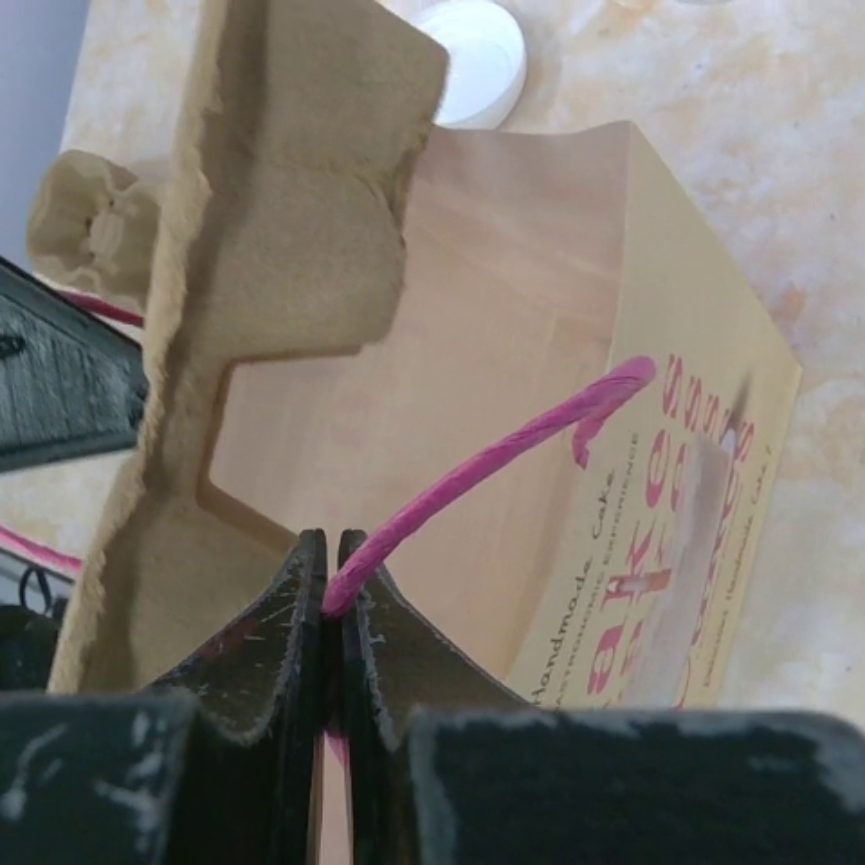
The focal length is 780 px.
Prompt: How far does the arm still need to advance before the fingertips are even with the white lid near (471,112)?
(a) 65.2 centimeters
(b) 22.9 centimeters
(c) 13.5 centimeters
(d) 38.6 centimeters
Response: d

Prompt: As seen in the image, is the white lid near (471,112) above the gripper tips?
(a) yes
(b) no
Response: a

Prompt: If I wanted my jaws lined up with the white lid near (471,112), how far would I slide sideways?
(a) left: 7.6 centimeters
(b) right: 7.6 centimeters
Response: b

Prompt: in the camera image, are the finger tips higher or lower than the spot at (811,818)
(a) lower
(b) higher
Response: b

